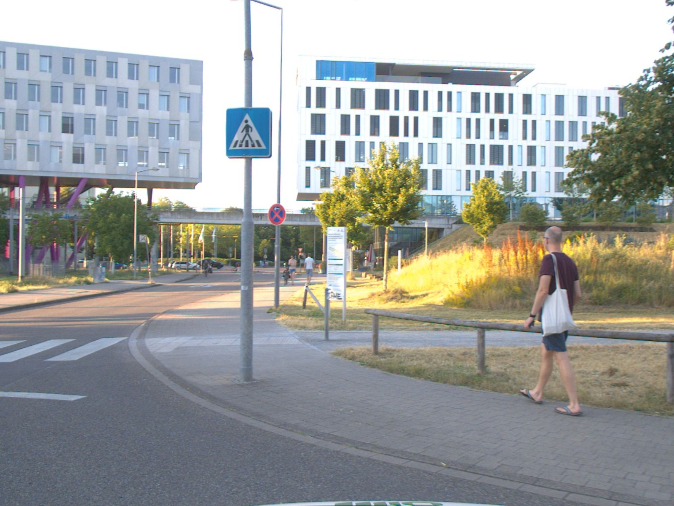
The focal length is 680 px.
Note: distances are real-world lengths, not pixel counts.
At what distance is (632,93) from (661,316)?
1018cm

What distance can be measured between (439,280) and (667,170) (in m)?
19.4

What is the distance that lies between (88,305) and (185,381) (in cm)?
1978

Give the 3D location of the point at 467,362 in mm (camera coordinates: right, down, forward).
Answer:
(1949, 1557, 10108)

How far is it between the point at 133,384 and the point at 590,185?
6716mm

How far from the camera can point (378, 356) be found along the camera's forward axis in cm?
1031

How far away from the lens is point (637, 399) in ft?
23.9

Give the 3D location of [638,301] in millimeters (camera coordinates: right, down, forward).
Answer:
(8628, 1320, 19291)

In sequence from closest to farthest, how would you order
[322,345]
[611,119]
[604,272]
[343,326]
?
[611,119], [322,345], [343,326], [604,272]

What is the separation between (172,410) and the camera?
7275 mm

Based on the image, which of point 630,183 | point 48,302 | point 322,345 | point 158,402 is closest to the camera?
point 158,402

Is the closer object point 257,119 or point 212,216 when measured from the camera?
point 257,119

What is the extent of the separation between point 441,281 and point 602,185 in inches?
665

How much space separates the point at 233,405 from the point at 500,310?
13.0 metres

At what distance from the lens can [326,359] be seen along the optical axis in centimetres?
1062

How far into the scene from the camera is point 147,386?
8.58 m

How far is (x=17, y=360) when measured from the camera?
11.4 metres

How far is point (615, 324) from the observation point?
16164 mm

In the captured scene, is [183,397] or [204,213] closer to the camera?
[183,397]

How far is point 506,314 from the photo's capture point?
18503 millimetres

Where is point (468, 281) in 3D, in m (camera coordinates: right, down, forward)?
(4.07, 0.83, 20.94)

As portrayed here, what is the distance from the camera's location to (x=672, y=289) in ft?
64.4

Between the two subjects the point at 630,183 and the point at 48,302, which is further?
the point at 48,302
